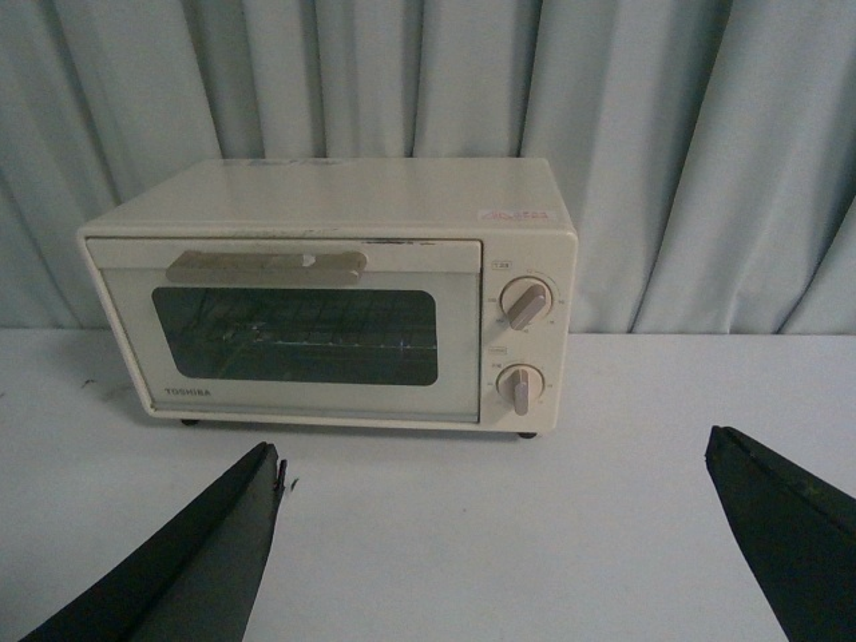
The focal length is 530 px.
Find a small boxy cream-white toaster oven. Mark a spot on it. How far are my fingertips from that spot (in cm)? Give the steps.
Where the fingertips would meet: at (471, 447), depth ≈ 10.0 cm
Small boxy cream-white toaster oven: at (384, 293), depth ≈ 38.6 cm
Ahead = object depth − fingertip depth = 38.6 − 10.0 = 28.6 cm
Right of the fingertips ≈ -4.0 cm
Down from the fingertips ≈ -4.7 cm
Total distance = √(ahead² + right² + down²) = √(28.6² + (-4.0)² + (-4.7)²) = 29.3 cm
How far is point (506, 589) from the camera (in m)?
0.353
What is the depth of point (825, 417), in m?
0.494
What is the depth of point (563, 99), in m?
0.479
